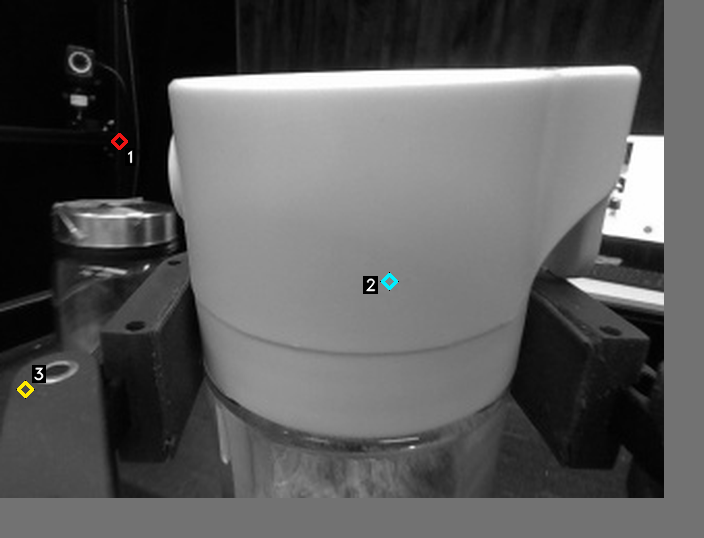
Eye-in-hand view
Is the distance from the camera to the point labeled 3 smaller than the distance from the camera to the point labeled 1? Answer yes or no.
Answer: Yes.
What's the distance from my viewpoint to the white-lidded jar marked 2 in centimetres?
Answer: 5.8cm.
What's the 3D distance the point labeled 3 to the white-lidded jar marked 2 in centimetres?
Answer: 5.1cm.
